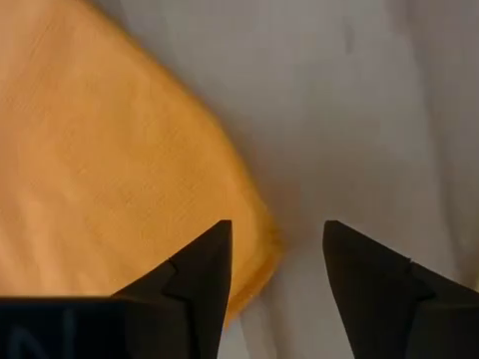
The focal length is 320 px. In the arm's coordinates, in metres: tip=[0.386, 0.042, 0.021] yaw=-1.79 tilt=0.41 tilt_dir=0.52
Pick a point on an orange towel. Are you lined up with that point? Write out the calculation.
Orange towel: at (89, 173)
Where the gripper would land: (298, 225)
Error right in the image ≈ -0.099 m
Error up in the image ≈ 0.022 m
Image right, in the arm's axes = (cos(yaw), sin(yaw)) = (cos(-1.79), sin(-1.79)) = (-0.217, -0.976)
Image up, in the arm's axes = (-sin(yaw), cos(yaw)) = (0.976, -0.217)
Move = error right · image right + error up · image up = -0.099 · (-0.217, -0.976) + 0.022 · (0.976, -0.217) = (0.043, 0.092) m
New position = tip + move = (0.386, 0.042) + (0.043, 0.092) = (0.429, 0.134) m
Distance to move = √(0.043² + 0.092²) = 0.102 m
Lined up (within 0.02 m)? 0.102 ≥ 0.02, so no
